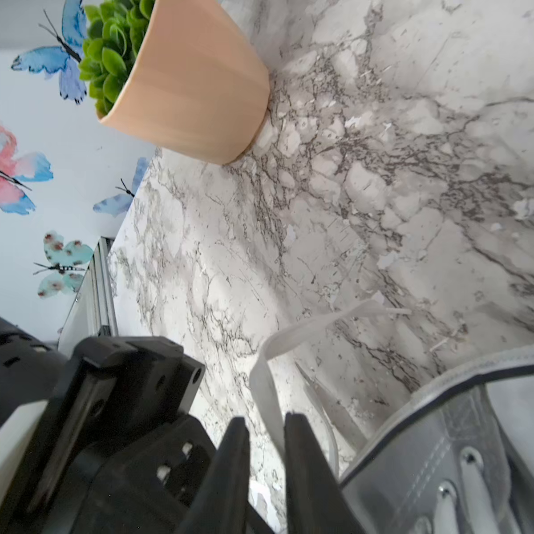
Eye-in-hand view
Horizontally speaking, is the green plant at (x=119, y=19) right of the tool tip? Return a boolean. False
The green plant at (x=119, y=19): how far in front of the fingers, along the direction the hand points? About 22.9 cm.
